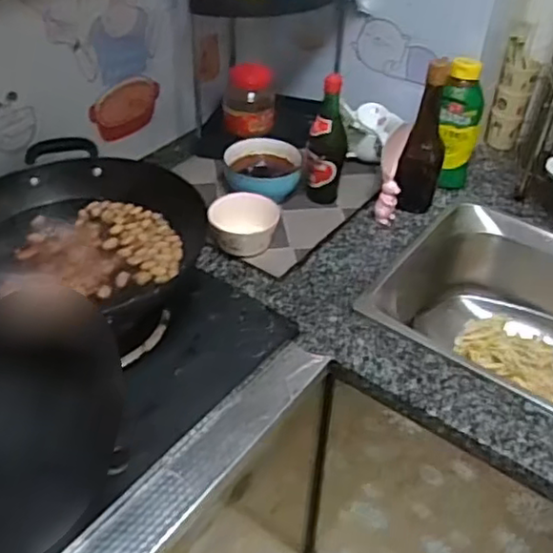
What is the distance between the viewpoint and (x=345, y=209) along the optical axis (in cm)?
116.2

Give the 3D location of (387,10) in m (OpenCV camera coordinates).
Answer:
(0.215, -0.516, 1.225)

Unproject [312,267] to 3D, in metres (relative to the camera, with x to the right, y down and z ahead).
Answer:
(0.059, -0.015, 1.049)

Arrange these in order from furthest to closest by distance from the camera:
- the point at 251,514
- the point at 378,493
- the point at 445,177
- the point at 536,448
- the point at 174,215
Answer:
the point at 445,177 > the point at 378,493 > the point at 251,514 > the point at 174,215 > the point at 536,448

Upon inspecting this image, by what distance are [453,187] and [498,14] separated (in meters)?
0.321

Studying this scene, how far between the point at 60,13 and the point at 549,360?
100.7 cm

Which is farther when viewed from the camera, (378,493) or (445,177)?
(445,177)

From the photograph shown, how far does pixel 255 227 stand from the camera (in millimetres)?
1013

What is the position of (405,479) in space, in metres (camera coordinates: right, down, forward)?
(0.211, 0.331, 1.051)

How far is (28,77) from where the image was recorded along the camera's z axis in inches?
39.63

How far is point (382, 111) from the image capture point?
4.253 ft

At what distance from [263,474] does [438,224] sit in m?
0.531

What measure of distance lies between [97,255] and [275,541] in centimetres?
67.8

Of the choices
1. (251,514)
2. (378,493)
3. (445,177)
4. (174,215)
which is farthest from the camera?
(445,177)

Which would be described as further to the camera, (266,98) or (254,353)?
(266,98)

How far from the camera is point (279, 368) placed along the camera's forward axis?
0.873 metres

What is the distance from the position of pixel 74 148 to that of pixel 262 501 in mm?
621

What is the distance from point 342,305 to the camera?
3.210ft

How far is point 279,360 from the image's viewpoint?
2.900 ft

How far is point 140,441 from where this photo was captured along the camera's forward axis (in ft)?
2.523

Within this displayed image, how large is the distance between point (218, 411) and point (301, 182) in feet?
1.666

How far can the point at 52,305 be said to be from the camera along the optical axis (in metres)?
0.794

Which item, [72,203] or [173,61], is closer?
[72,203]
